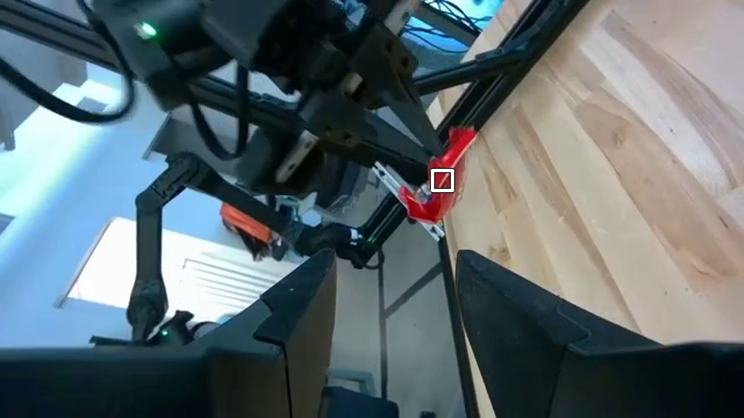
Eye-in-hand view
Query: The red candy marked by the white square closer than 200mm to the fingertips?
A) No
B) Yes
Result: B)
